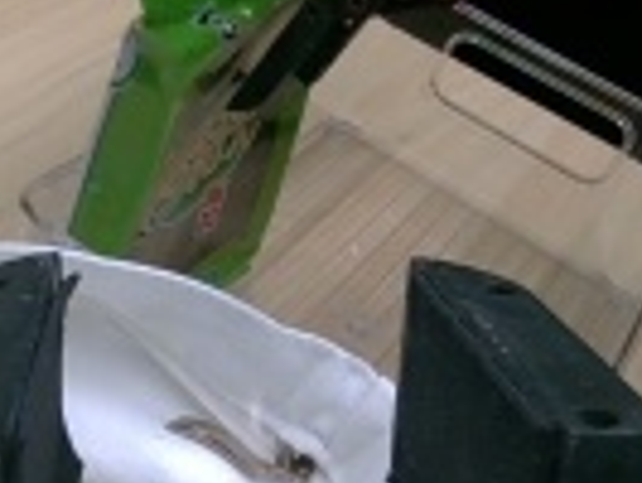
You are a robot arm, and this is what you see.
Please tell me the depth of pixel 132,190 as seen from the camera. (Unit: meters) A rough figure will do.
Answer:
0.27 m
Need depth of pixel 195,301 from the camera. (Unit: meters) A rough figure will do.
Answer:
0.22 m
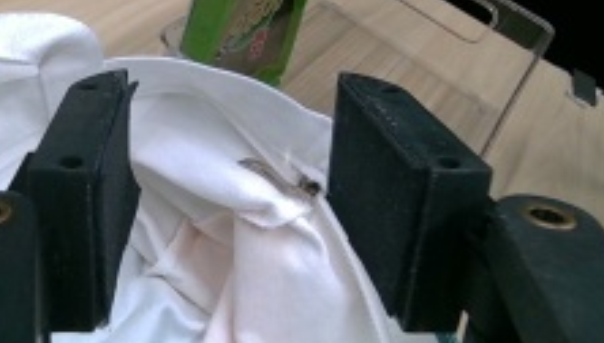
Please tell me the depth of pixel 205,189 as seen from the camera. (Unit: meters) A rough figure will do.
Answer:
0.24 m
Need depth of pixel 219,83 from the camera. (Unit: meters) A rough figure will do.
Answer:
0.22 m
